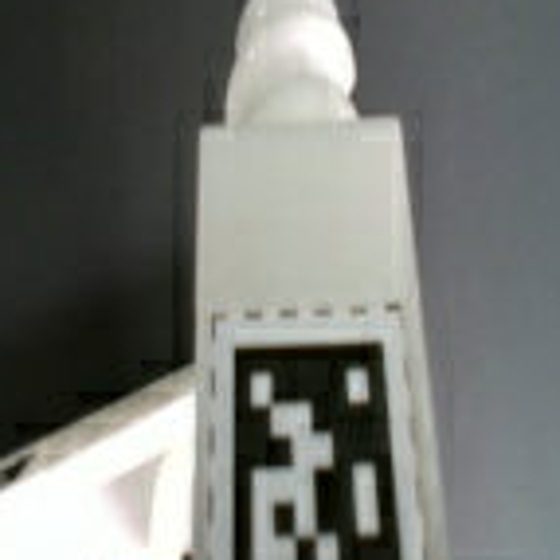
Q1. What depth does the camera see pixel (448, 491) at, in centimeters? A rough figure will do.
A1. 21

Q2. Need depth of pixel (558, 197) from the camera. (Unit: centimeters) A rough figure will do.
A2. 21

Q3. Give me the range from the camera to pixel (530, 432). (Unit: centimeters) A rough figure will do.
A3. 22

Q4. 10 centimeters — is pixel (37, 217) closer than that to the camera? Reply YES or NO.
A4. NO

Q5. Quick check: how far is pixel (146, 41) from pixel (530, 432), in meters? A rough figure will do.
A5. 0.15

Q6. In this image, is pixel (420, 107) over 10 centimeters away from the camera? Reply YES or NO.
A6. YES

